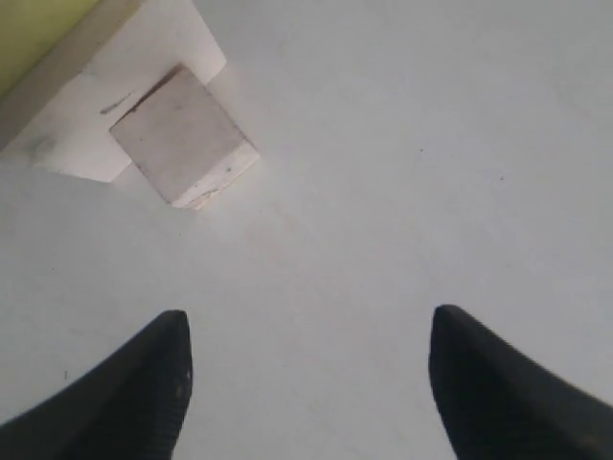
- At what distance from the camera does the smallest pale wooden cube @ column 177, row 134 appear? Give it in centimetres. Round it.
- The depth is 18 centimetres.
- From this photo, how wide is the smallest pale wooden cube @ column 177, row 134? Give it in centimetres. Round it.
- My estimate is 4 centimetres.
